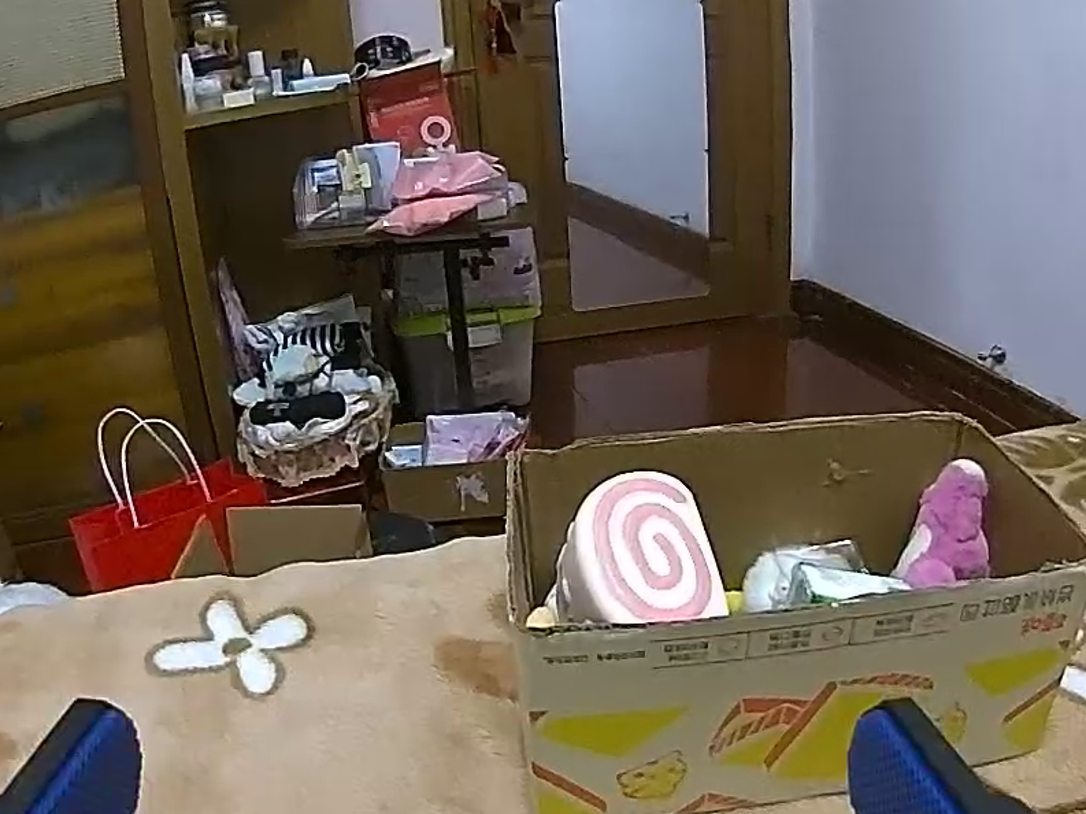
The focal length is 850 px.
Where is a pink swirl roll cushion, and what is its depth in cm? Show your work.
Pixel: (645, 550)
Opposite edges: (559, 555), (710, 541)
Size in pixels = sqrt((710 - 559)**2 + (555 - 541)**2) = 152 px
Physical size ~ 5.9 cm
Depth = focal length * physical size / size in pixels = 850 * 5.9 / 152 = 33.0 cm
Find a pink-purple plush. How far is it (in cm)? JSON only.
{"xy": [953, 522], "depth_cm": 36.1}
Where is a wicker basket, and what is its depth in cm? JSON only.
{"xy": [317, 420], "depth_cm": 132.3}
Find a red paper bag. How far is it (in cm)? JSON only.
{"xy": [152, 522], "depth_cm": 89.4}
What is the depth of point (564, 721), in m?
0.304
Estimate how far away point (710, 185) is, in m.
2.121
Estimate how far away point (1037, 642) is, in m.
0.292
